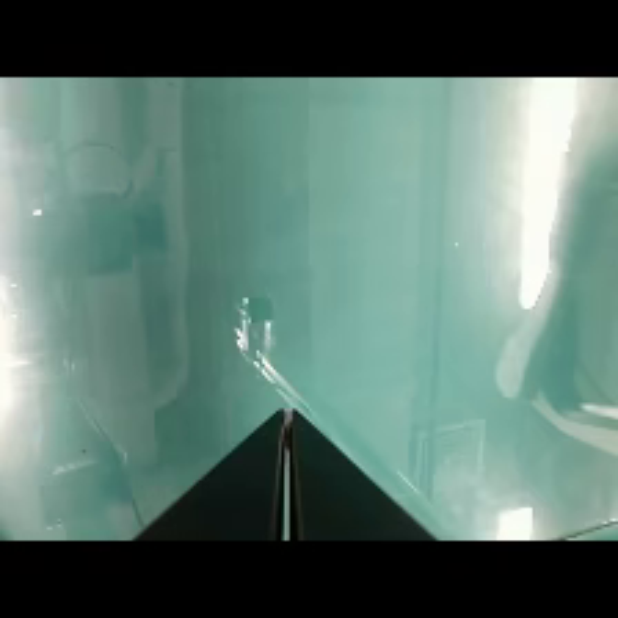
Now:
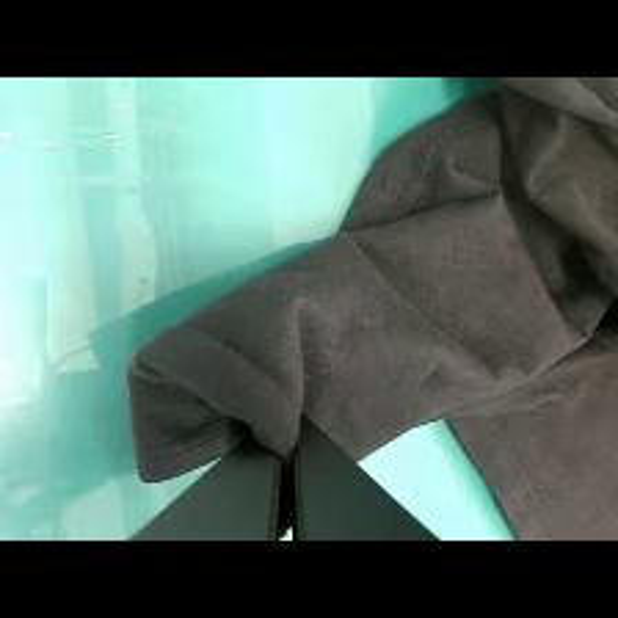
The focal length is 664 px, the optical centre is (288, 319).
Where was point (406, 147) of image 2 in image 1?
out of view
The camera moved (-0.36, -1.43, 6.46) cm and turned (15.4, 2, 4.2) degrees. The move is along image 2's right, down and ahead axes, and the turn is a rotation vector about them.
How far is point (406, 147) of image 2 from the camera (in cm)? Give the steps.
In image 1: out of view, so can't triangulate
Estimated depth: about 27.0 cm
